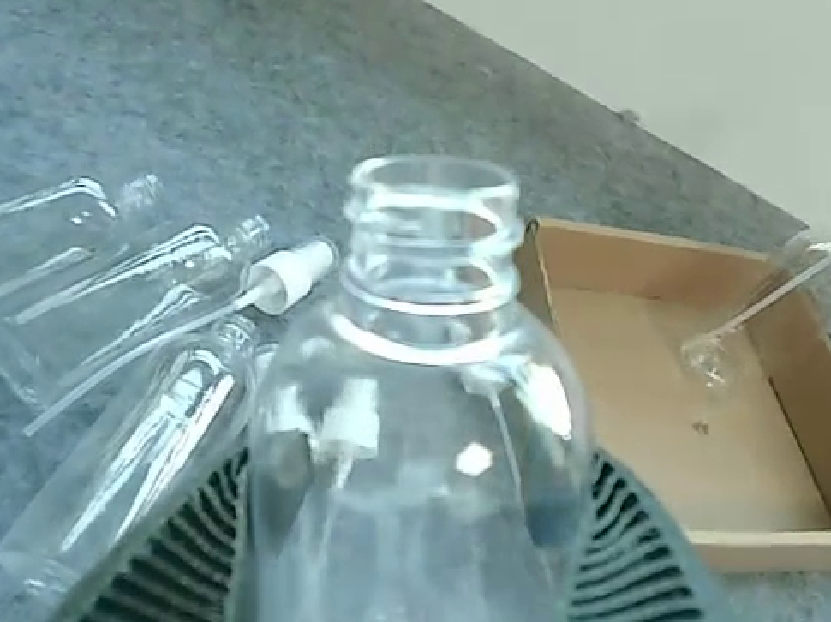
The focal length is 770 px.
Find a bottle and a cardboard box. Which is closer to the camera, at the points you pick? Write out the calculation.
Bottle: at (175, 424), depth ≈ 27.9 cm
Cardboard box: at (777, 475), depth ≈ 36.2 cm
Compare the depths: 27.9 < 36.2
Closer: bottle
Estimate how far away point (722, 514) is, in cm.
33.8
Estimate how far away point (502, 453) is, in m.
0.100
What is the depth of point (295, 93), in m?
0.414
